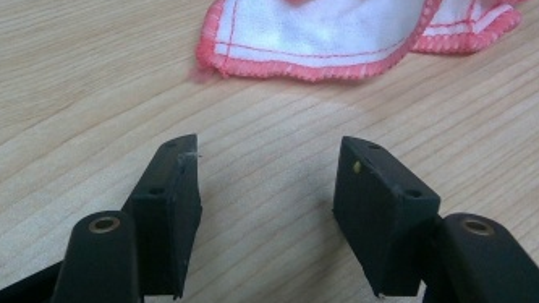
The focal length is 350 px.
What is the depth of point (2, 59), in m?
0.14
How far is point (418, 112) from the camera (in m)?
0.13
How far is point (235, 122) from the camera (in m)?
0.12
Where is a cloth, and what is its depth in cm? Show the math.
Position in the image: (326, 18)
Edge pixels: (206, 20), (518, 20)
Apparent size = 518 - 206 = 312 px
True size ≈ 12.3 cm
Distance from the camera = focal length × true size / apparent size = 350 × 12.3 / 312 = 13.8 cm
